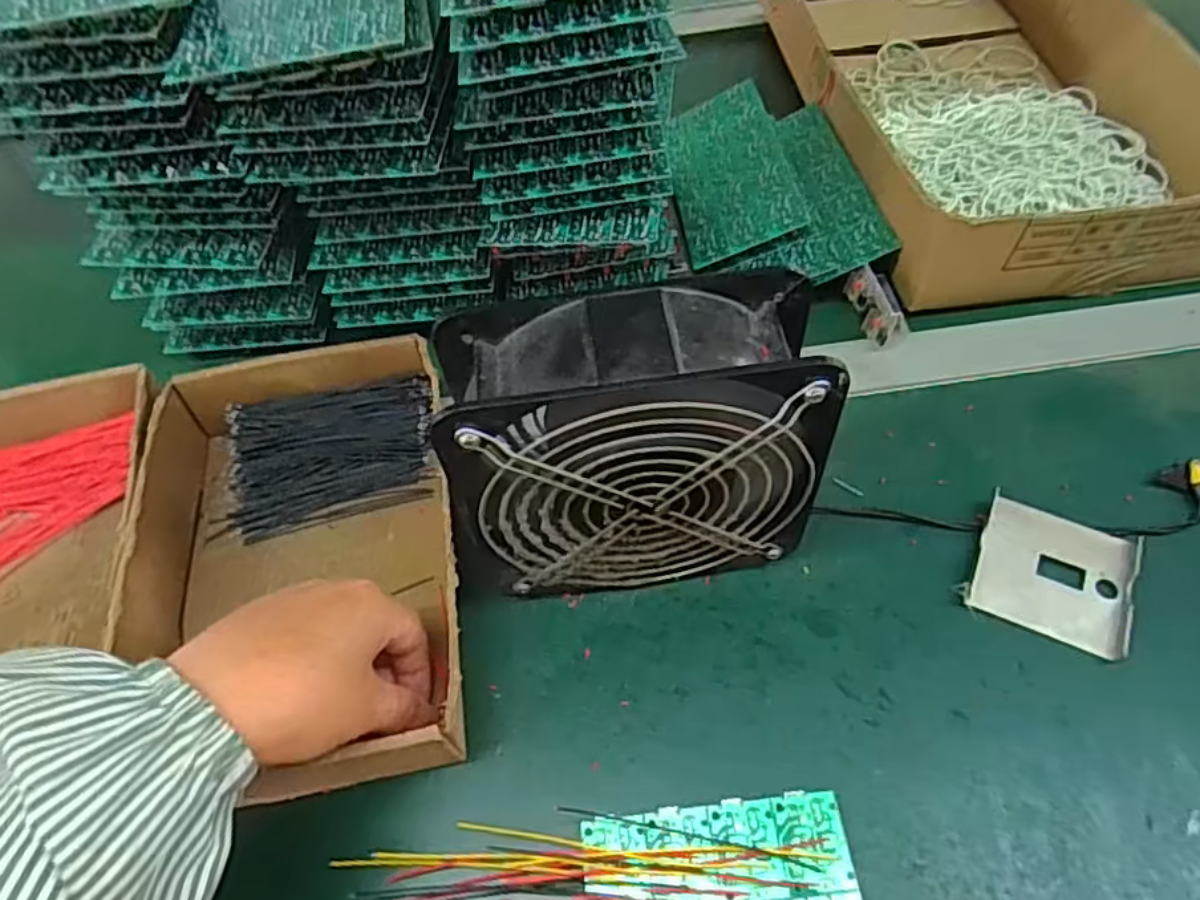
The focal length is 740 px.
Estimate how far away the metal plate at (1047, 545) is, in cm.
35.9
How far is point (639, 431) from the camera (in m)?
0.293
